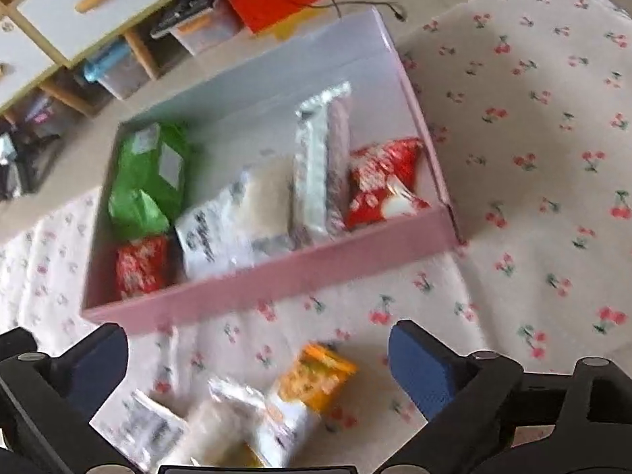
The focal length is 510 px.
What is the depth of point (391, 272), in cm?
28.4
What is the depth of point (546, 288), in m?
0.229
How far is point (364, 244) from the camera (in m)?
0.263
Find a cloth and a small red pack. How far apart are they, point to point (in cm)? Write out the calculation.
Cloth: at (626, 228), depth ≈ 21.7 cm
Small red pack: at (139, 262), depth ≈ 34.6 cm
Offset across the image ≈ 28.1 cm
Depth offset = 34.6 - 21.7 = 12.9 cm
Straight-line distance = √(offset across the image² + depth offset²) = √(28.1² + 12.9²) = 30.9 cm
